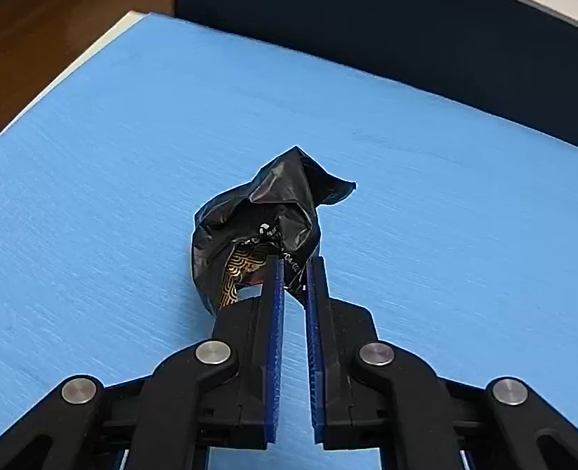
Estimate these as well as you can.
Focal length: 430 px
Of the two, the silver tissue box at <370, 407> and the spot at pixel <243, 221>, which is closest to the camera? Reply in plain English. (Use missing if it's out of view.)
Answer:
missing
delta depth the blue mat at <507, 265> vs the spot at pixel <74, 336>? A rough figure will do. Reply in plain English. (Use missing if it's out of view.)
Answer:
Depth-wise, the blue mat at <507, 265> exceeds the spot at pixel <74, 336> by 56 millimeters.
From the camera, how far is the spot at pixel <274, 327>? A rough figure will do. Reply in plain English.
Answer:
Relative to the camera, the spot at pixel <274, 327> sits at a depth of 91 millimeters.
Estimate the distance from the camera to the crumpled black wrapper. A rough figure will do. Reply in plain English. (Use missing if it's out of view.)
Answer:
Seen from the camera, the crumpled black wrapper lies at a depth of 128 millimeters.
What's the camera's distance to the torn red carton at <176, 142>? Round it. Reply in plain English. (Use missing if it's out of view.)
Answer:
missing
